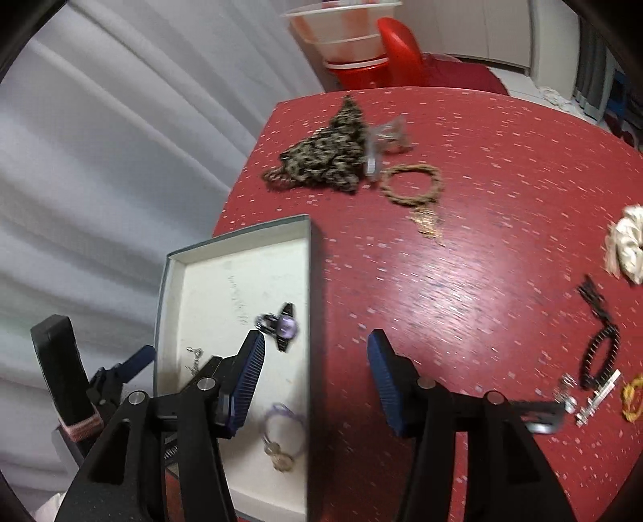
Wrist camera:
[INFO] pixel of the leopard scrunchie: (330, 157)
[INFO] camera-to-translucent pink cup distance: no translucent pink cup visible
